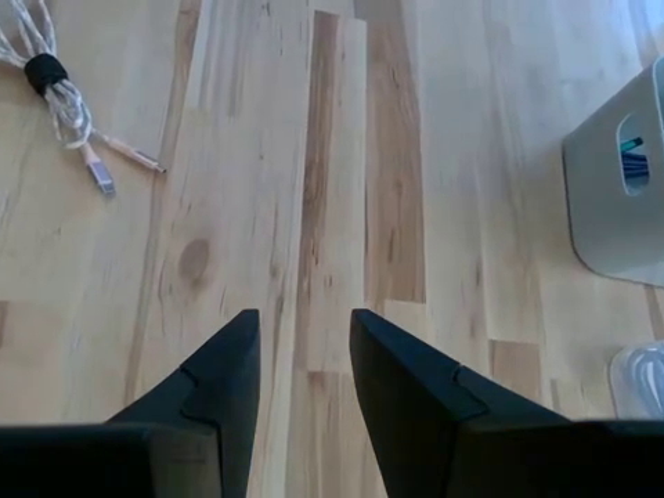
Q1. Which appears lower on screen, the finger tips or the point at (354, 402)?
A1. The point at (354, 402).

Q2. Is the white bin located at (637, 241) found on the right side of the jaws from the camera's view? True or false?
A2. true

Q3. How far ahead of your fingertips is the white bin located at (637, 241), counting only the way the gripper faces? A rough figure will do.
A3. Roughly 7 in.

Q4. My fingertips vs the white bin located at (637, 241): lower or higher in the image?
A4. Lower.

